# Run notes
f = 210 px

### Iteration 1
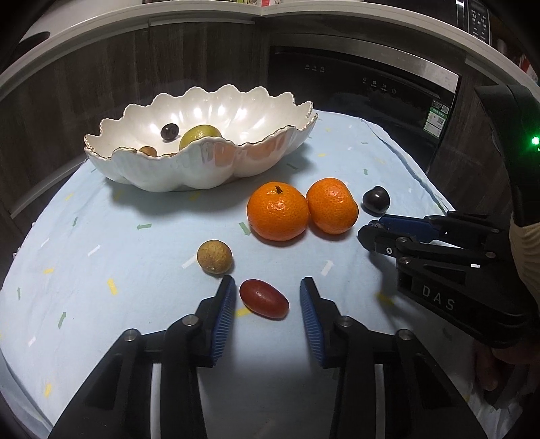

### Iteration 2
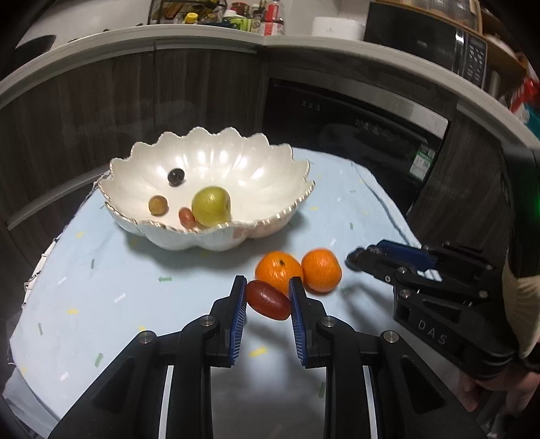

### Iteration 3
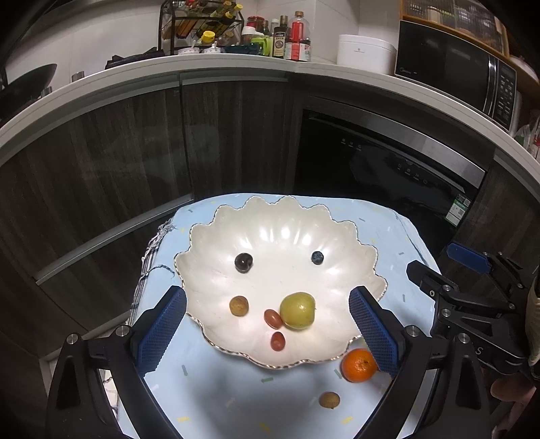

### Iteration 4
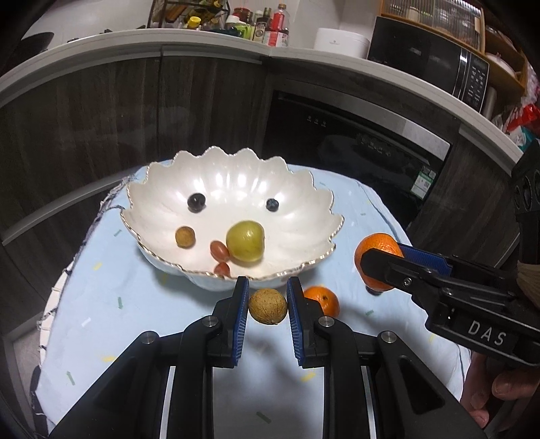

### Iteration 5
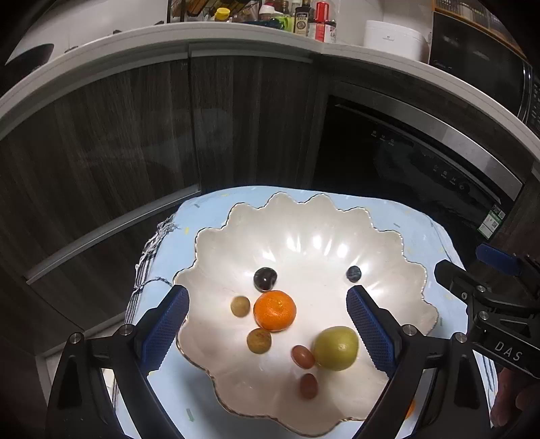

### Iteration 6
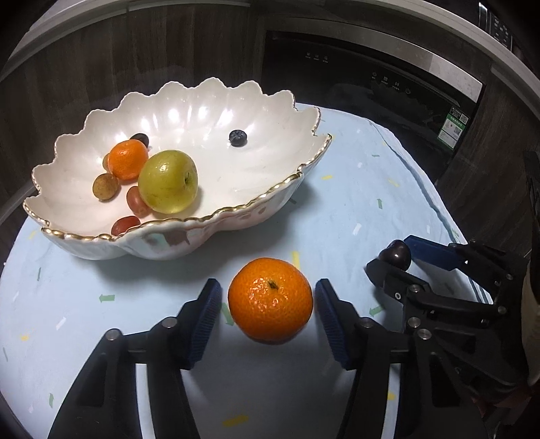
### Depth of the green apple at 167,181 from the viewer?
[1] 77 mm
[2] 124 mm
2

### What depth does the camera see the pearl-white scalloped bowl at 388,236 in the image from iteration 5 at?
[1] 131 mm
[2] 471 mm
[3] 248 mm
3

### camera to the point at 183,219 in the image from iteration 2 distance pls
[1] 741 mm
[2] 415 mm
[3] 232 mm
3

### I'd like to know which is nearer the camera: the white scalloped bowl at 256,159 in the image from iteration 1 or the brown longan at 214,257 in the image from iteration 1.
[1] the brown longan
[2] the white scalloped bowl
1

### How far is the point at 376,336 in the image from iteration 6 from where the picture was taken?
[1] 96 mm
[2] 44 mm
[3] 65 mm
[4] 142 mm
3

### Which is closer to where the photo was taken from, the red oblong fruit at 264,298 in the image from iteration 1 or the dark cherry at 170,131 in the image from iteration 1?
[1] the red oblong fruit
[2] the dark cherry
1

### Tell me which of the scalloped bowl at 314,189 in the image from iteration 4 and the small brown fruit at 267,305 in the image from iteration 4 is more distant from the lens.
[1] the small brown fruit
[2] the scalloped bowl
2

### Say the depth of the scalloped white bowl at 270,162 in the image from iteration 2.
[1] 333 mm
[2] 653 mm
1

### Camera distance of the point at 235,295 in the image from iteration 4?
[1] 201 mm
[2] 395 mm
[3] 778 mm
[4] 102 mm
4

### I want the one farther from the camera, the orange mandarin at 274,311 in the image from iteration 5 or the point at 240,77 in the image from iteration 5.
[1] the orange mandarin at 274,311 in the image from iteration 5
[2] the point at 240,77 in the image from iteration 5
2

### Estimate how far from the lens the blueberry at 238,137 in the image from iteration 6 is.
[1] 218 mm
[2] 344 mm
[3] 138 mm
1

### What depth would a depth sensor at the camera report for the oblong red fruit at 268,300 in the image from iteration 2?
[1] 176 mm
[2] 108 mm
2

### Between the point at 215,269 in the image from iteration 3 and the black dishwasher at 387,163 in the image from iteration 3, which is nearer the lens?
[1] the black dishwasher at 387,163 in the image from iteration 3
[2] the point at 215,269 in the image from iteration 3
2

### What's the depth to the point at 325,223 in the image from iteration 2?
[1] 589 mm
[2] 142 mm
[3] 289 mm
3

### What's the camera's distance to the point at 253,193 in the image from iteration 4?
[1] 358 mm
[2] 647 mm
1

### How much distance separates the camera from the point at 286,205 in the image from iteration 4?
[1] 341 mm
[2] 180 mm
1

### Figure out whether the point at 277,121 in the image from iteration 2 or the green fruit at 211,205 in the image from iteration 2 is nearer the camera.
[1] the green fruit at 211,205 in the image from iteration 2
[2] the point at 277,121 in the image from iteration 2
1

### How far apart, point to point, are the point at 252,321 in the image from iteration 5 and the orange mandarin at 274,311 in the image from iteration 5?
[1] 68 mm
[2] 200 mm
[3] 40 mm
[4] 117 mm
3

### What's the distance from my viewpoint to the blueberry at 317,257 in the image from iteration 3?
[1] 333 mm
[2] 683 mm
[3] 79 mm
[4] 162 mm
1

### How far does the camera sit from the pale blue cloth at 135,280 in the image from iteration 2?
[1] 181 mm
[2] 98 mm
1

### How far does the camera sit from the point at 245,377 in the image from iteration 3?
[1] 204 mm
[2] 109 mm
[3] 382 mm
1

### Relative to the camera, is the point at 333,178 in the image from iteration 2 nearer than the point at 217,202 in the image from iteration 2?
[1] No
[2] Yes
1

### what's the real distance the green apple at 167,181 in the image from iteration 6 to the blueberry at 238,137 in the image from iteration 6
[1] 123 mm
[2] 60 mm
1

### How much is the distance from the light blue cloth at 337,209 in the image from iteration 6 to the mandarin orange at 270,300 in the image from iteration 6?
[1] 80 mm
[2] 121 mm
2

